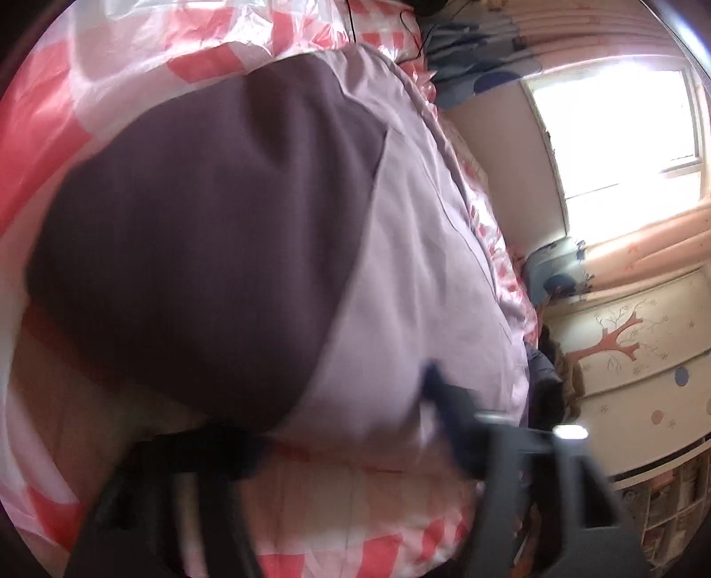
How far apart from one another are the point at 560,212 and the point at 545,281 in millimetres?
392

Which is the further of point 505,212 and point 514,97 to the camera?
point 505,212

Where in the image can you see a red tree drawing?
(605,343)

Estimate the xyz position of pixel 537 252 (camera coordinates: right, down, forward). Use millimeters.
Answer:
(992, -245, 1229)

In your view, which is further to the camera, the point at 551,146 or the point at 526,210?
the point at 526,210

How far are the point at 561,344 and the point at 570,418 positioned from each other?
1.785 ft

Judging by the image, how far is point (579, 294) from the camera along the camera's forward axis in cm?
123.7

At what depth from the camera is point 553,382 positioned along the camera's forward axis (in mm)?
612

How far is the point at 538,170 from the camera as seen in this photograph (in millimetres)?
938

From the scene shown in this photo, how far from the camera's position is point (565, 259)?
3.679 feet

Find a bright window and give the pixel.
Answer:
(622, 116)

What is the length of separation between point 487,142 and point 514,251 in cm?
63.6

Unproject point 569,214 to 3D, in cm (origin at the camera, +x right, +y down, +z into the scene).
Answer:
(110.1, -42.7, 102.7)

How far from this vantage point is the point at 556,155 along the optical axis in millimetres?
858

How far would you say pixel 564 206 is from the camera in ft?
3.290

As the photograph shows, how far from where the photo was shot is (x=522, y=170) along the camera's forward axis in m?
0.977

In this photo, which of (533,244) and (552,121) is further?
(533,244)

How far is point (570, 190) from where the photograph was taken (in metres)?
0.935

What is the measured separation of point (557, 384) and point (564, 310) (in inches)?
48.23
